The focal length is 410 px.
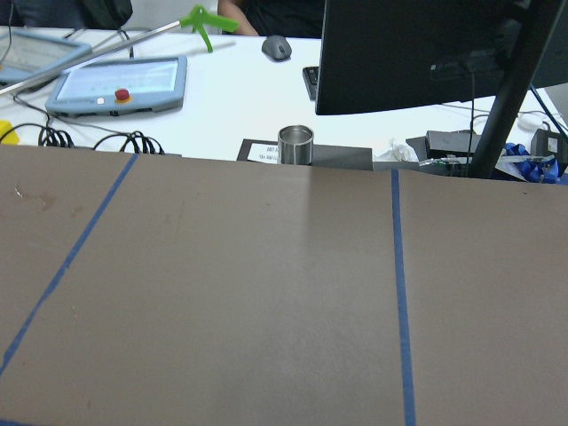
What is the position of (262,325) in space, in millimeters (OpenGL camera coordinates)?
(-24, -121, -438)

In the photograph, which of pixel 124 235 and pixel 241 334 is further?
pixel 124 235

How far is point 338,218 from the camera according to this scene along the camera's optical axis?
0.55m

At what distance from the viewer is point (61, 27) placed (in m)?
1.44

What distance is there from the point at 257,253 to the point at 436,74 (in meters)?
0.40

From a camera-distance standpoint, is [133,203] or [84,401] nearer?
[84,401]

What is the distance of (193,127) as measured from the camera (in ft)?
2.86

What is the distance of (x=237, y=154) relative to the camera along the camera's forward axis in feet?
2.29

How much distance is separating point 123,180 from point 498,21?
0.59 meters

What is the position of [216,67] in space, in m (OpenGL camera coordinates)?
(-0.179, 0.374, -1.062)

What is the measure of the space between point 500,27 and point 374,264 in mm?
406

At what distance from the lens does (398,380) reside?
0.40m

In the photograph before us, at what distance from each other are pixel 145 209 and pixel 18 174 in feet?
0.72

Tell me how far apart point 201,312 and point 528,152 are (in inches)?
28.21

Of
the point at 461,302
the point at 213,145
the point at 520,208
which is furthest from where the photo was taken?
the point at 213,145

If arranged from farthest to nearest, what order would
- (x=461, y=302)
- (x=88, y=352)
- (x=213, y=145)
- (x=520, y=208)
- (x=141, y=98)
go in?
(x=141, y=98), (x=213, y=145), (x=520, y=208), (x=461, y=302), (x=88, y=352)

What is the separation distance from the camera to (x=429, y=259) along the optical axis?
1.636 feet

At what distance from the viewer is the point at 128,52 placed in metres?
1.07

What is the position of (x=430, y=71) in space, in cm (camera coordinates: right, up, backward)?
(22.3, 21.5, -62.8)

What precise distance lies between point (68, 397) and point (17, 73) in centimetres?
89.0

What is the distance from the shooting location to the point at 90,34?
3.881 ft

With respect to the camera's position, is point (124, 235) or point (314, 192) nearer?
point (124, 235)

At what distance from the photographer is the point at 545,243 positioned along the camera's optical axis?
517 mm
